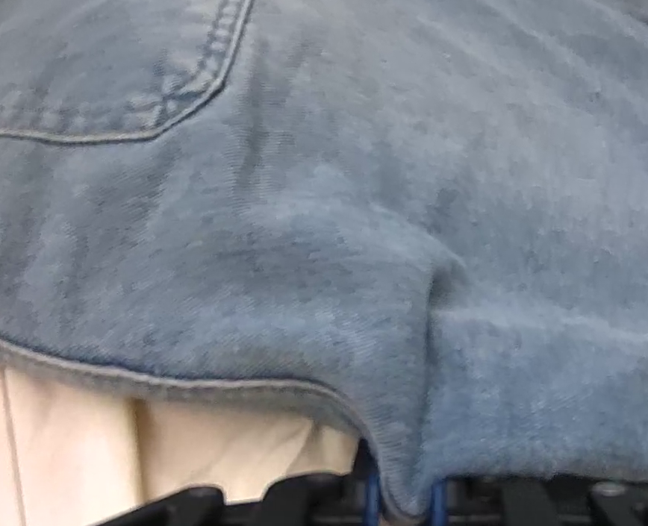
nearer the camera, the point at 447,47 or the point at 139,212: the point at 139,212
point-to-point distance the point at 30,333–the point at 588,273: 7.0 inches
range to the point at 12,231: 5.7 inches
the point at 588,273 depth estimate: 7.0 inches
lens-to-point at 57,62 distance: 6.7 inches
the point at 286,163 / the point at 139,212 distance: 1.8 inches
